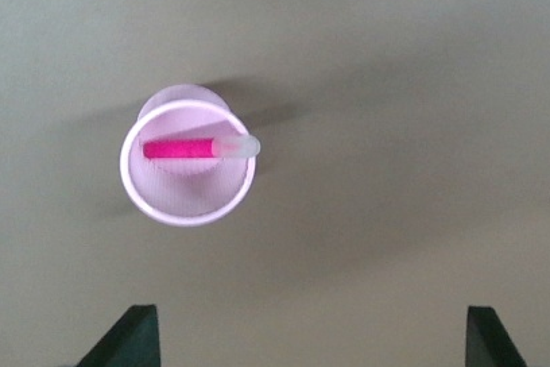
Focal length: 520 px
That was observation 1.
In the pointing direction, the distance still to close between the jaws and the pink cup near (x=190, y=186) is 265 millimeters.
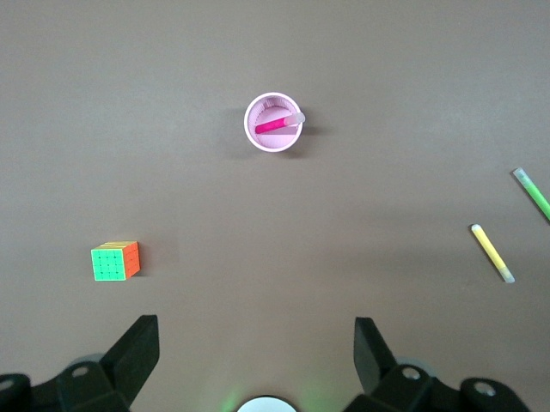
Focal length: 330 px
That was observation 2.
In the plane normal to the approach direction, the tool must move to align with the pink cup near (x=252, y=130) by 32 millimeters left and 158 millimeters up.
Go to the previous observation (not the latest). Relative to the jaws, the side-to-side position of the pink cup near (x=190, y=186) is 118 millimeters left.
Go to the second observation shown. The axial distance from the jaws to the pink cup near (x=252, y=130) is 402 millimeters.
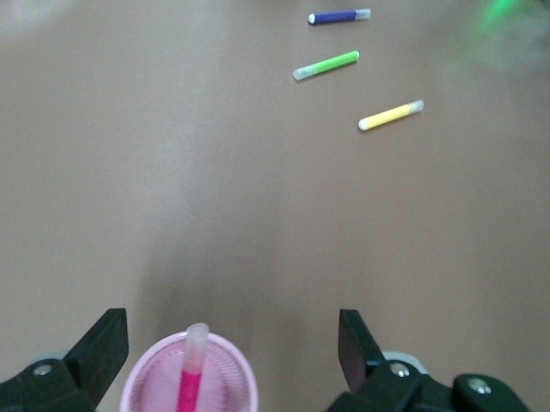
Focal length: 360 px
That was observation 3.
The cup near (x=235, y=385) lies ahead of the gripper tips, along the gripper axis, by 117 millimeters.
